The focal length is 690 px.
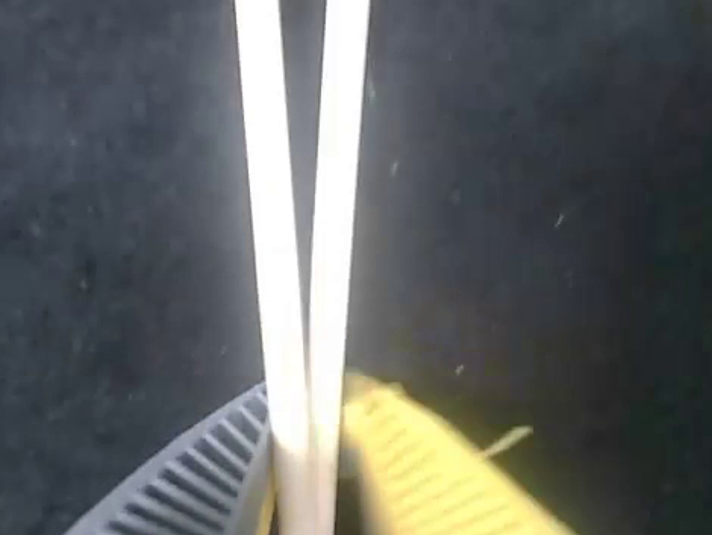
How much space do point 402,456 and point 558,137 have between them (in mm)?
57

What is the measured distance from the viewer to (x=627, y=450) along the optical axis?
0.411 ft

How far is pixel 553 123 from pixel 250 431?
0.069 meters

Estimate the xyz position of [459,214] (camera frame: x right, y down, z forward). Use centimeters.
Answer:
(1.7, -0.9, 11.6)

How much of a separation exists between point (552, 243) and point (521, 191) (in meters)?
0.010

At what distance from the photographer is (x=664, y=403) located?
0.403 ft

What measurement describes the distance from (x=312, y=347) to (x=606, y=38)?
6.8 cm

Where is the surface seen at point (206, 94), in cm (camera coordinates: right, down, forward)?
(-2.4, -2.7, 11.2)

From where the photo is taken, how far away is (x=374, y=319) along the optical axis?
119 mm

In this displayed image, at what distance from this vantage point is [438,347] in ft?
0.396

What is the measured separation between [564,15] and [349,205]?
1.75 inches

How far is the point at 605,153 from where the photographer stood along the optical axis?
0.370 feet

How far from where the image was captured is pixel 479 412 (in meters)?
0.124

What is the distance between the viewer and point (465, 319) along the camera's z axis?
0.120 m

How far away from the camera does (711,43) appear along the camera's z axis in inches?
4.30

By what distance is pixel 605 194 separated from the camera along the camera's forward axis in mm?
114

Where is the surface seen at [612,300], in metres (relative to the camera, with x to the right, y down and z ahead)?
(0.045, 0.006, 0.119)

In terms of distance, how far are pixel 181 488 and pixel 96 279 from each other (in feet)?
0.139
